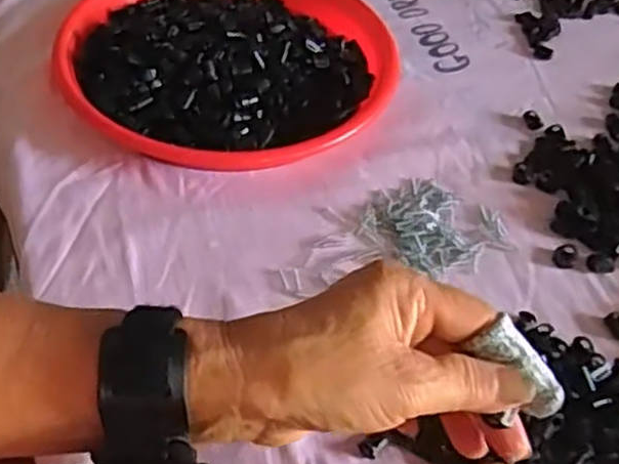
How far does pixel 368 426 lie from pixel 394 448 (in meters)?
0.099

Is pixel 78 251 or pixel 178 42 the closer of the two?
pixel 78 251

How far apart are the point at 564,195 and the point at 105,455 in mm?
361

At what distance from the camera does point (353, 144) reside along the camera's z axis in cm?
53.2

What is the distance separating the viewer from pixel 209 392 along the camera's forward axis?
0.293m

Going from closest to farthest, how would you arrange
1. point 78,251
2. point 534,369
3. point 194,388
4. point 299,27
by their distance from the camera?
1. point 194,388
2. point 534,369
3. point 78,251
4. point 299,27

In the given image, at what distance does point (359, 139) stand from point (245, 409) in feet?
0.921

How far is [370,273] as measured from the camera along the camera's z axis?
327 millimetres

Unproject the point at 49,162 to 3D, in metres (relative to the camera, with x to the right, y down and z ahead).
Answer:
(-0.179, -0.048, 0.496)

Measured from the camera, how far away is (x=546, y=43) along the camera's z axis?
2.104 feet

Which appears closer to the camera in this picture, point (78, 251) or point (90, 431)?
point (90, 431)

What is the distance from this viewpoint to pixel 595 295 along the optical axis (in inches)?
18.89

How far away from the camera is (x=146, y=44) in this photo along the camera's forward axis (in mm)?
540

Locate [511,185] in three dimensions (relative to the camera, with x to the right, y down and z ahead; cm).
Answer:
(13.4, -3.2, 53.3)

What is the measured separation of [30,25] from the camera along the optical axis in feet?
1.892

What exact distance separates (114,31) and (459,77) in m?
0.275

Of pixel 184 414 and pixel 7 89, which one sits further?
pixel 7 89

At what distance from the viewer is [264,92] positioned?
1.733 ft

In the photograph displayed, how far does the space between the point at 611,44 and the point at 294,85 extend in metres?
0.285

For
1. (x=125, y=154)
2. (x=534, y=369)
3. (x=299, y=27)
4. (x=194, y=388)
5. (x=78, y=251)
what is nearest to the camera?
(x=194, y=388)

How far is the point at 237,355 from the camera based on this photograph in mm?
296

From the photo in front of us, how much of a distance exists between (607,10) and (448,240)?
32.3cm

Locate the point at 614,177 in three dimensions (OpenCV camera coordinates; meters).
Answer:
(0.198, -0.037, 0.531)
